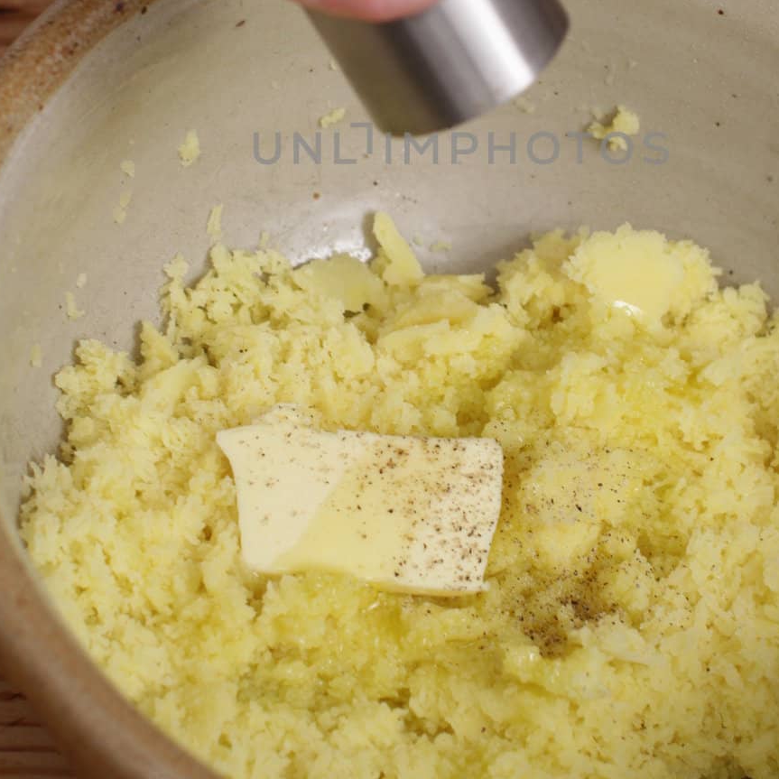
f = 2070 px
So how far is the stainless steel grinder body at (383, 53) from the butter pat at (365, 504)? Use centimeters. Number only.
12.4
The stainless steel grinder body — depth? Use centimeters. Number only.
40.5
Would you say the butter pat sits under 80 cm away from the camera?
Yes.
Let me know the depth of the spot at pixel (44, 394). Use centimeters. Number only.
48.0
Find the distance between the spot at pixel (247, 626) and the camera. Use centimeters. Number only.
45.7
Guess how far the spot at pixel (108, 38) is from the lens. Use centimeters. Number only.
47.6
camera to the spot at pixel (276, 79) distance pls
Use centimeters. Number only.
54.2
